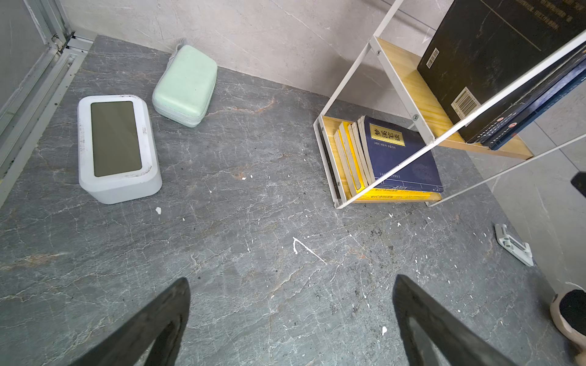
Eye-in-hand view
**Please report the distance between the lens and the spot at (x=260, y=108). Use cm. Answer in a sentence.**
The camera sees the spot at (x=260, y=108) at a depth of 45.5 cm.

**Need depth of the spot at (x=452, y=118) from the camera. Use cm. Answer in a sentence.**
Along the camera's viewing axis, the spot at (x=452, y=118) is 28.5 cm out.

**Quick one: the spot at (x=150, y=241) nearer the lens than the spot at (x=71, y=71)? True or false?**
true

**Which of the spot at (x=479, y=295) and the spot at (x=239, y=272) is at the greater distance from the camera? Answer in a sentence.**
Ranking the spot at (x=479, y=295) and the spot at (x=239, y=272) by depth, the farther comes out as the spot at (x=479, y=295).

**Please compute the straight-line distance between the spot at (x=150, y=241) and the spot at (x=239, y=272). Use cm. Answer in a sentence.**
The 3D distance between the spot at (x=150, y=241) and the spot at (x=239, y=272) comes to 12.1 cm.

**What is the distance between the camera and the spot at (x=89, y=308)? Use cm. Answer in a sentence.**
In camera coordinates, the spot at (x=89, y=308) has a depth of 21.5 cm.

